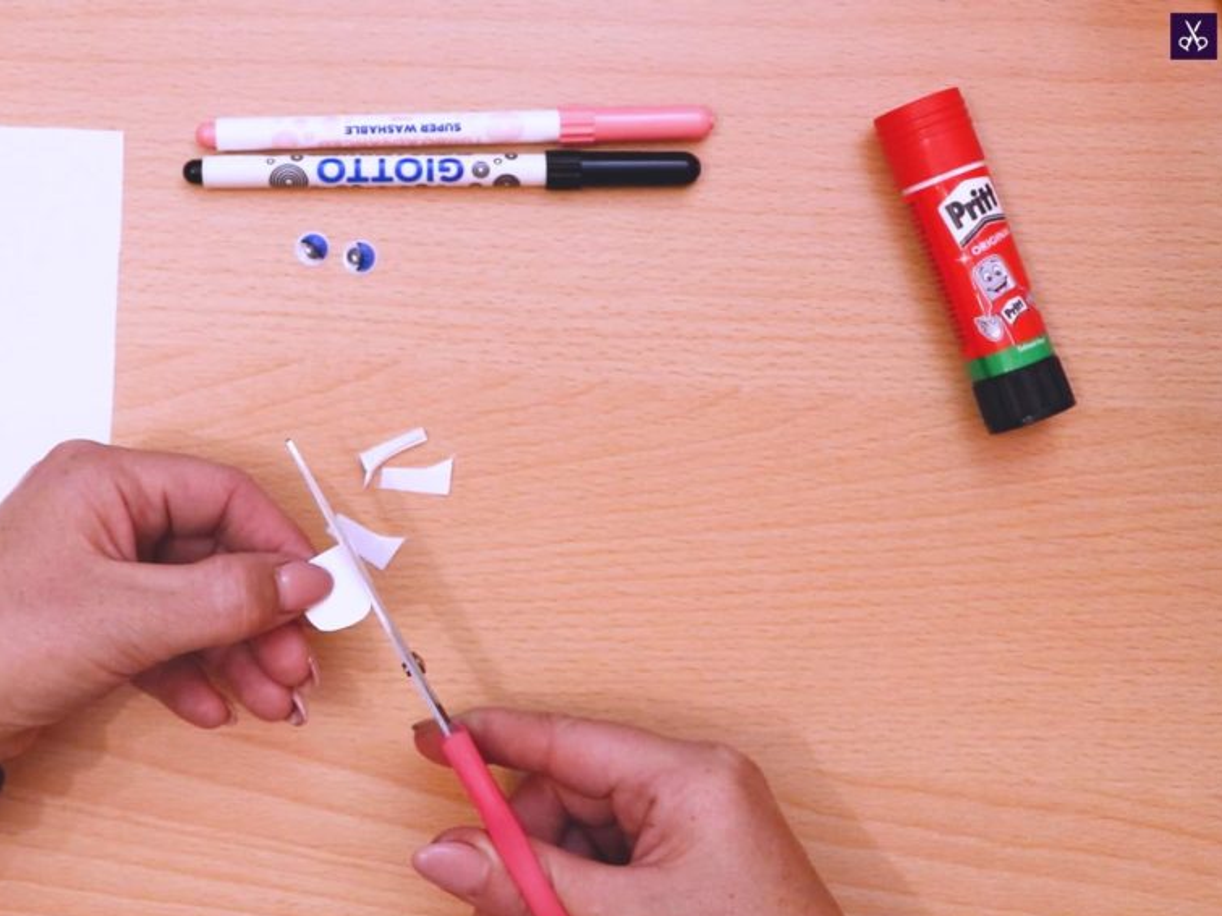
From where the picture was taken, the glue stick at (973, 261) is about 15.0 in away.
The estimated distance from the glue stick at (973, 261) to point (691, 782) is 6.2 in.
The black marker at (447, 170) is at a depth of 15.6 in.
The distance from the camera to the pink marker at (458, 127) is 15.6 in.
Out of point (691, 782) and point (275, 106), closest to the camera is point (691, 782).
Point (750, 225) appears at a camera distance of 15.7 in.
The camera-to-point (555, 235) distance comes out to 15.7 in.
